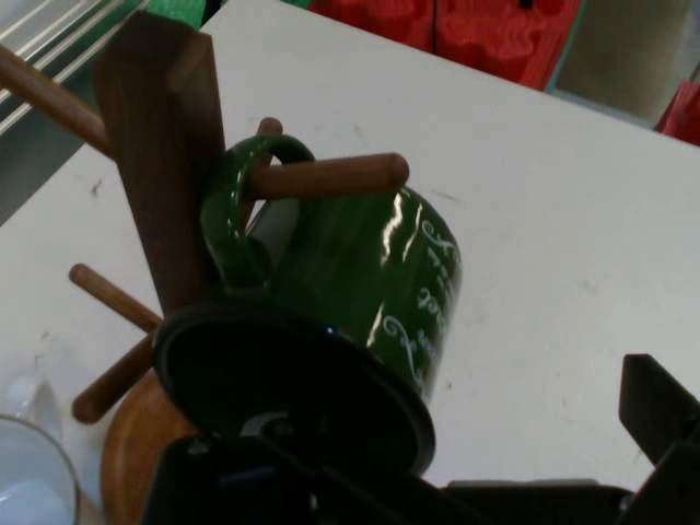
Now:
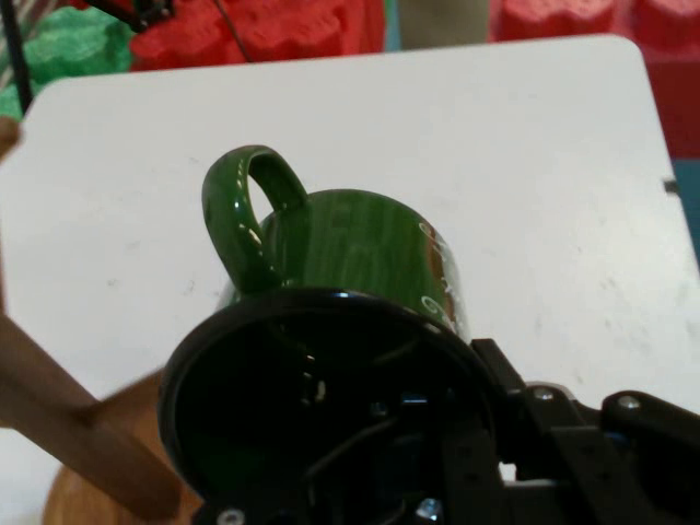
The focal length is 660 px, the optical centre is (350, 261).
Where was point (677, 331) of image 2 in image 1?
out of view
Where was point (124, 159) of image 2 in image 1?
[291, 99]
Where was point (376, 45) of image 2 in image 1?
[546, 79]
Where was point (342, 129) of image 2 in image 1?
[511, 161]
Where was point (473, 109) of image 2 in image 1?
[646, 198]
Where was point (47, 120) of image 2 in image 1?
[230, 29]
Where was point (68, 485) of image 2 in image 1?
[146, 400]
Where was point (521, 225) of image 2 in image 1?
[657, 336]
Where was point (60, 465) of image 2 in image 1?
[146, 373]
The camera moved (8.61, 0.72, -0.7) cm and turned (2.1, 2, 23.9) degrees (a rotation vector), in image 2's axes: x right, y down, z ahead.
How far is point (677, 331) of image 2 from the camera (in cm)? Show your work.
Same point in image 1: out of view, so can't triangulate
Depth by eye ≈ 43.2 cm
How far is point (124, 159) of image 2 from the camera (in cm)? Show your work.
Same point in image 1: (291, 99)
Lens distortion: small
Corrected for the turn = (291, 99) rotated by (-2.1, -2, -23.9) degrees = (213, 165)
Parallax in x = 213 − 124 = 89 px
Pixels from centre = 213 − 350 = -137 px
Depth = (focal length × move right − pixels from centre × move ahead) / parallax = (660 × 8.61 − (-137) × (-0.7)) / 89 = (5682.6 − 95.9) / 89 = 5586.7 / 89 = 62.8 cm
